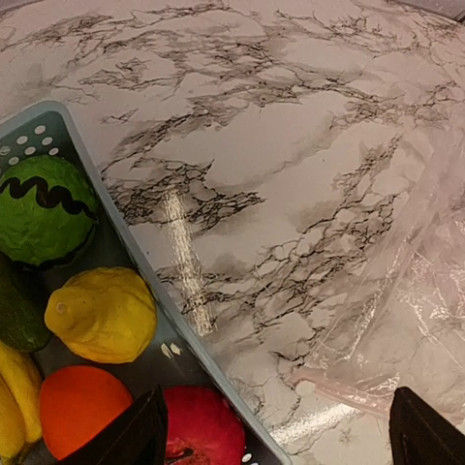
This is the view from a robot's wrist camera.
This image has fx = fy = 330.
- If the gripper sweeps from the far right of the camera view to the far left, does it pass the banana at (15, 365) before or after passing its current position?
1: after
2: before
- 1
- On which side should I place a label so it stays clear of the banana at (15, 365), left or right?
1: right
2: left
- 1
